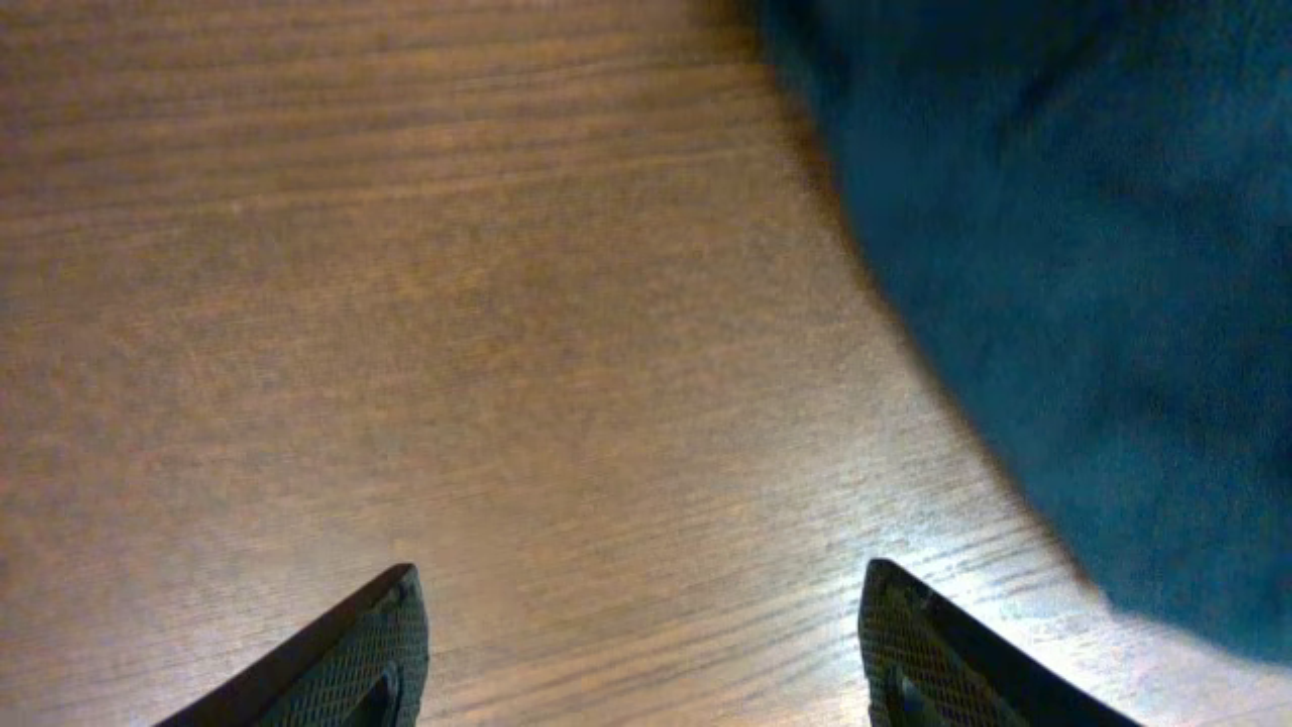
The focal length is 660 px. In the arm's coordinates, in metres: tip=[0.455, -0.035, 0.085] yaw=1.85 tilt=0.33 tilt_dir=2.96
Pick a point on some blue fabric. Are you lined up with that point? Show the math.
Blue fabric: pixel (1056, 132)
Where the gripper would land: (597, 428)
Error right in the picture ≈ 0.125 m
Error up in the picture ≈ 0.083 m
Picture right, in the arm's axes = (cos(yaw), sin(yaw)) = (cos(1.85), sin(1.85)) = (-0.276, 0.961)
Picture up, in the arm's axes = (-sin(yaw), cos(yaw)) = (-0.961, -0.276)
Move = error right * picture right + error up * picture up = 0.125 * (-0.276, 0.961) + 0.083 * (-0.961, -0.276) = (-0.114, 0.097) m
Goal = tip + move = (0.455, -0.035) + (-0.114, 0.097) = (0.341, 0.062) m
Distance to move = sqrt((-0.114)^2 + 0.097^2) = 0.150 m
Lined up (within 0.02 m)? 0.150 >= 0.02, so no
